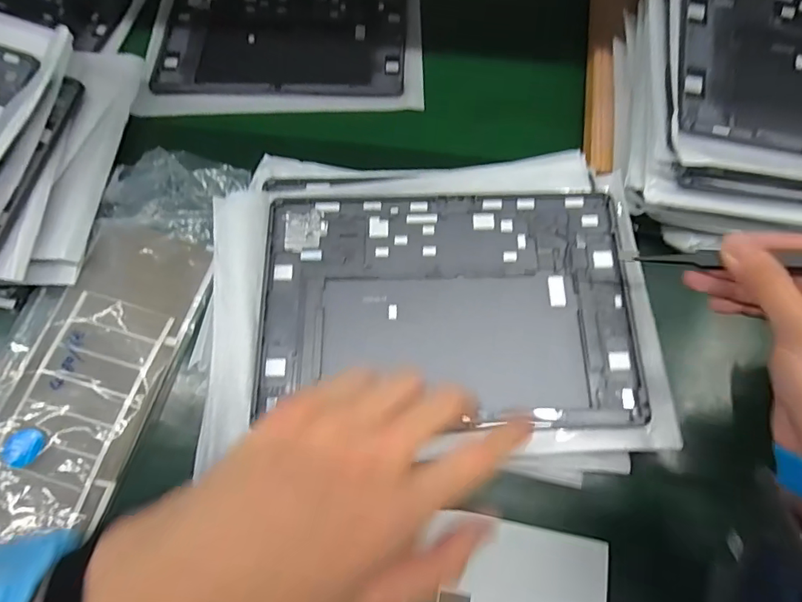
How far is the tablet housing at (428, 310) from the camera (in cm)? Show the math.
Opposite edges: (261, 312), (630, 312)
True size ≈ 26.0 cm
Apparent size = 630 - 261 = 369 px
Focal length ≈ 480 px
Distance from the camera = focal length × true size / apparent size = 480 × 26.0 / 369 = 33.8 cm
